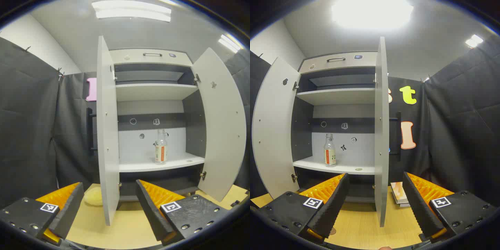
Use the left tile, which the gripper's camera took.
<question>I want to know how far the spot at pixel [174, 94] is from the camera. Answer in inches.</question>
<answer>26.2in</answer>
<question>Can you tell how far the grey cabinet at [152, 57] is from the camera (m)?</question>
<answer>0.534m</answer>
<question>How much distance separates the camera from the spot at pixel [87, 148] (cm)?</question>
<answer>95.4cm</answer>
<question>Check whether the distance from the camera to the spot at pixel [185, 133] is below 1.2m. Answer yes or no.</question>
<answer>Yes</answer>
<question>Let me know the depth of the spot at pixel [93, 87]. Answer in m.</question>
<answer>1.098m</answer>
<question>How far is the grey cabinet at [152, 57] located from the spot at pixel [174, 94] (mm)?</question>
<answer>303mm</answer>
